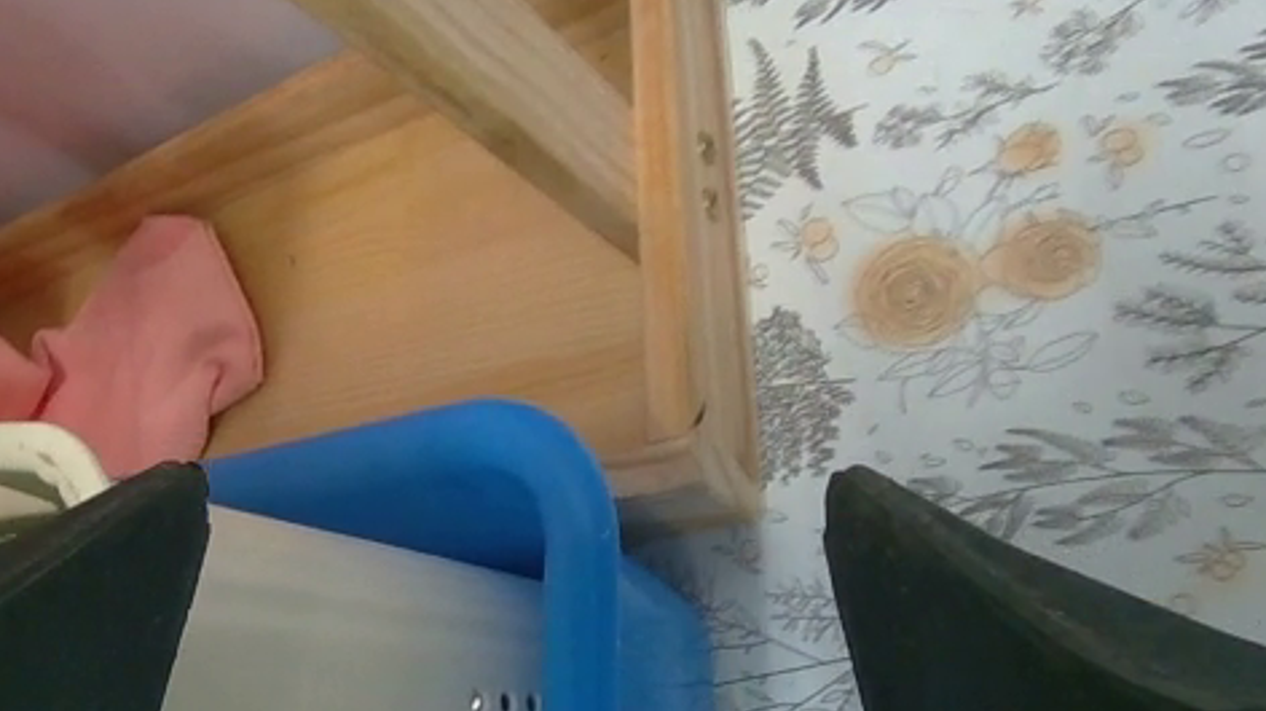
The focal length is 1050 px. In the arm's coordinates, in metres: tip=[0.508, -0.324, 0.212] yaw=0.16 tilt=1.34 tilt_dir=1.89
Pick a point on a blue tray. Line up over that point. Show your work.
Blue tray: pixel (486, 486)
Spot straight below the gripper: (899, 656)
Gap right in the image ~ -0.058 m
Gap up in the image ~ 0.029 m
Image right, in the arm's axes = (cos(yaw), sin(yaw)) = (cos(0.16), sin(0.16)) = (0.987, 0.159)
Image up, in the arm's axes = (-sin(yaw), cos(yaw)) = (-0.159, 0.987)
Move = gap right * image right + gap up * image up = -0.058 * (0.987, 0.159) + 0.029 * (-0.159, 0.987) = (-0.062, 0.019) m
Goal = tip + move = (0.508, -0.324) + (-0.062, 0.019) = (0.446, -0.305) m
Length of the move = sqrt((-0.062)**2 + 0.019**2) = 0.065 m
Lined up to begin with (within 0.02 m)? 0.065 >= 0.02, so no
